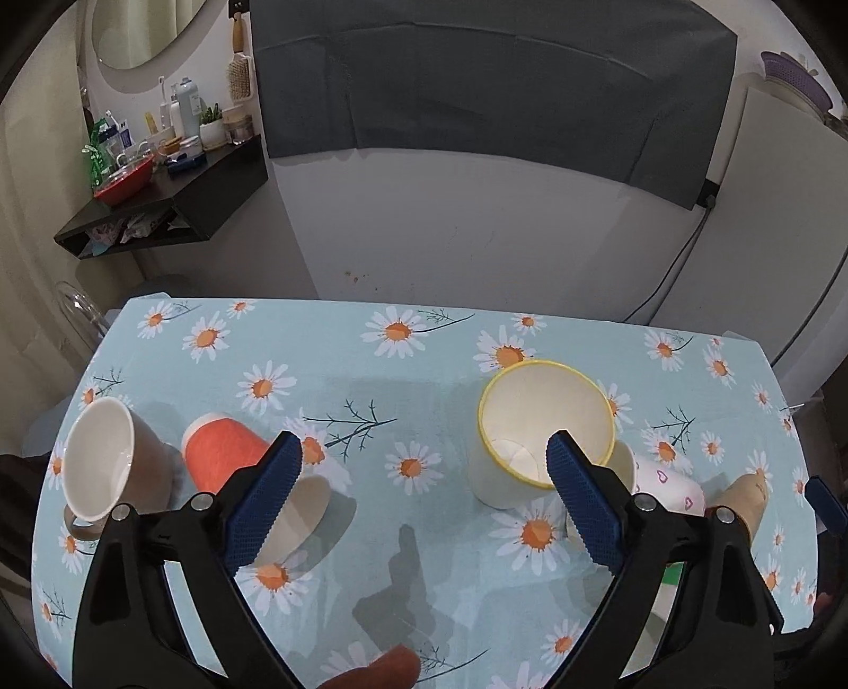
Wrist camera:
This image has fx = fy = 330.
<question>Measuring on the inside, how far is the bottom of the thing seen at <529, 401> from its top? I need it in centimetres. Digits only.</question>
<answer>8.6</answer>
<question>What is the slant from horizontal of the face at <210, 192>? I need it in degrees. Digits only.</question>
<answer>88</answer>
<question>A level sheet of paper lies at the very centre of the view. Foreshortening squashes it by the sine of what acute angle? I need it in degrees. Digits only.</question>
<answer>50</answer>
